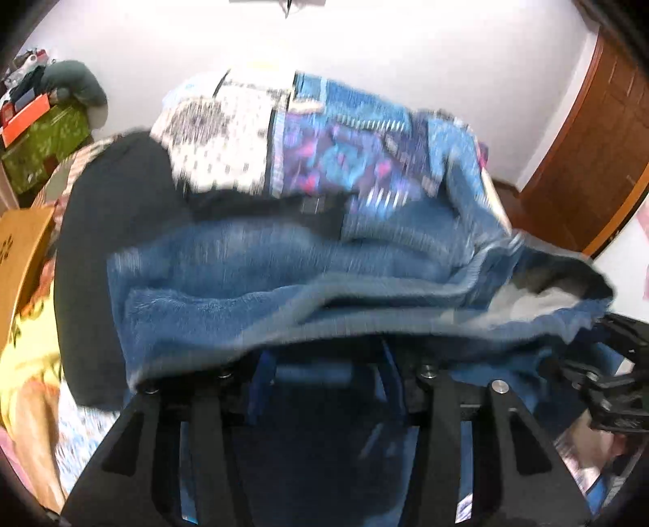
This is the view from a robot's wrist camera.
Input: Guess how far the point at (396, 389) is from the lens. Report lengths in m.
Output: 0.073 m
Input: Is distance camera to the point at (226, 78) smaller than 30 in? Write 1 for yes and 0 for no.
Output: 1
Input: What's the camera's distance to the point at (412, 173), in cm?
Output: 29.2 cm
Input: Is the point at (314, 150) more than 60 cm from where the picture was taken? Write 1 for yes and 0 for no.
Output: 0
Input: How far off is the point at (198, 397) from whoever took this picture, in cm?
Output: 6.0 cm
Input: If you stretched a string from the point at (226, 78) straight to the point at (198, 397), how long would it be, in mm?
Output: 469 mm
